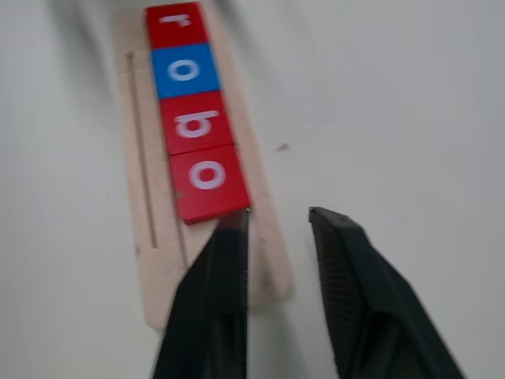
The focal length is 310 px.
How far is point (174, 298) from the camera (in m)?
0.066
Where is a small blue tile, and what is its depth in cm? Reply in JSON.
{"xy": [185, 70], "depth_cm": 15.6}
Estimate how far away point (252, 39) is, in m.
0.189
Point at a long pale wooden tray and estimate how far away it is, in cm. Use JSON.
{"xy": [169, 245], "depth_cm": 13.1}
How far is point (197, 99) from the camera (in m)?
0.150
